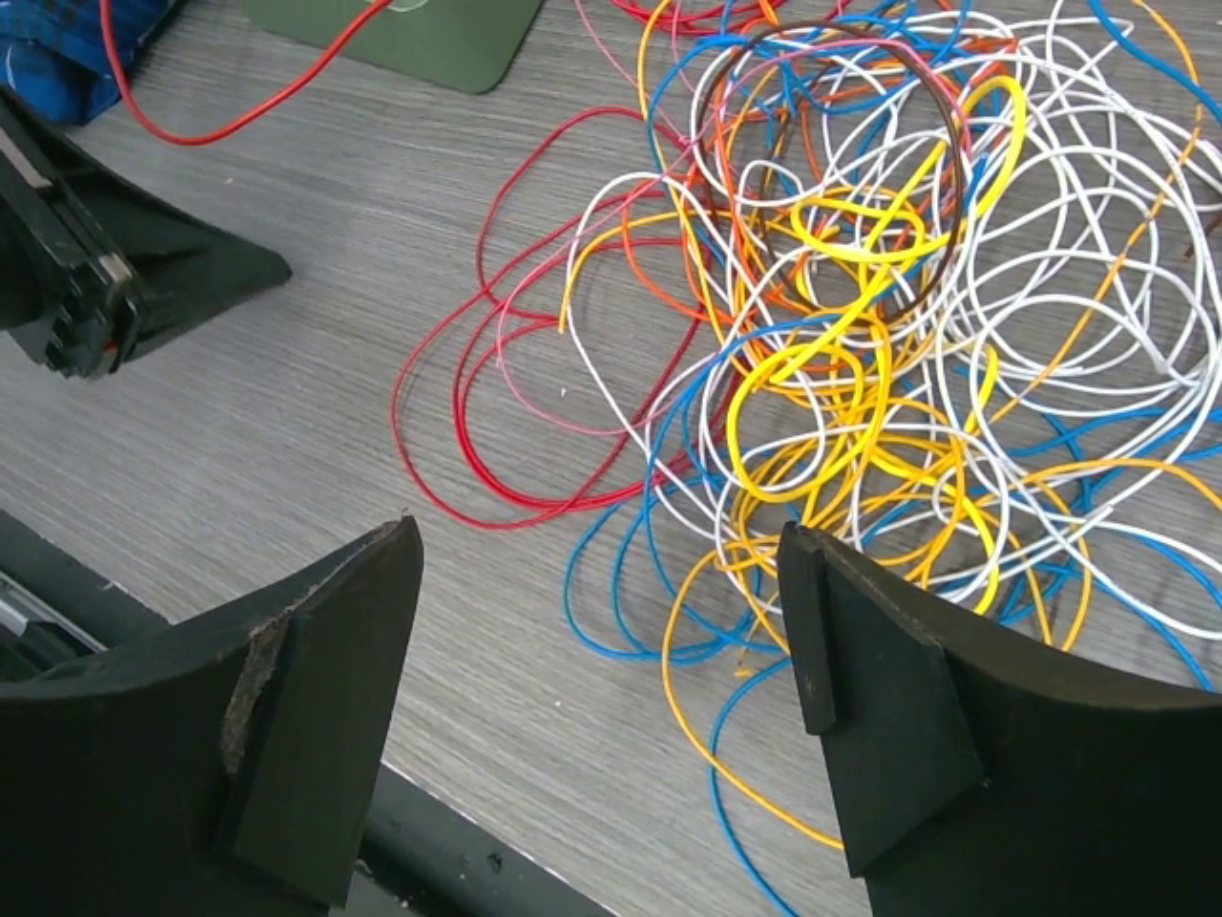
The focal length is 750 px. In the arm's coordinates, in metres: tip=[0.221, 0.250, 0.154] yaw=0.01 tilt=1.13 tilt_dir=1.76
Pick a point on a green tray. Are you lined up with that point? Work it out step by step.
Green tray: pixel (451, 42)
Spot straight below the gripper: (727, 583)
Offset right in the picture: about -0.105 m
Offset up in the picture: about 0.227 m
Picture right, in the arm's axes = (cos(yaw), sin(yaw)) = (cos(0.01), sin(0.01)) = (1.000, 0.010)
Picture up, in the arm's axes = (-sin(yaw), cos(yaw)) = (-0.010, 1.000)
Move = offset right * picture right + offset up * picture up = -0.105 * (1.000, 0.010) + 0.227 * (-0.010, 1.000) = (-0.107, 0.226) m
Goal = tip + move = (0.221, 0.250) + (-0.107, 0.226) = (0.114, 0.476) m
Distance to move = sqrt((-0.107)^2 + 0.226^2) = 0.250 m
Lined up (within 0.02 m)? 0.250 >= 0.02, so no
